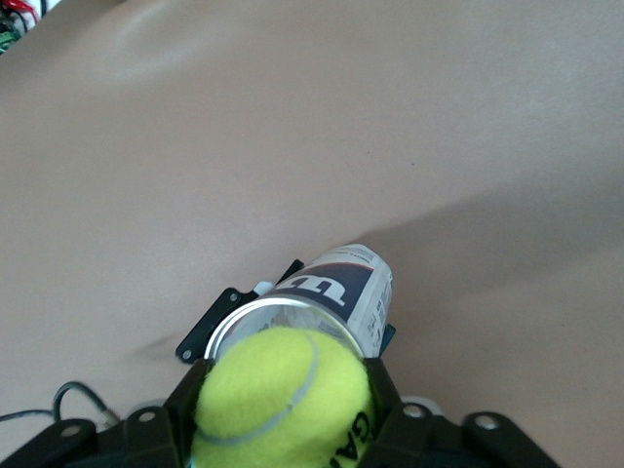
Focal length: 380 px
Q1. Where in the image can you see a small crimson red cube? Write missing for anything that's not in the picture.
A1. missing

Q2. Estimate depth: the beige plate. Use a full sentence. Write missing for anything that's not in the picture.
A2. missing

Q3. Please tell me the depth of the point at [285, 298] as seen from the camera. Use a full sentence.
A3. The distance between the lens and the point at [285, 298] is 157 mm.

Q4. From where this photo was taken, how far away is the point at [568, 160]? Use a full sentence.
A4. The point at [568, 160] has a depth from the camera of 305 mm.

Q5. Which one's further back, the point at [499, 136] or the ball? Use a full sentence. Write missing for anything that's not in the picture.
A5. Of the pair the point at [499, 136] and the ball, the one farther out is the point at [499, 136].

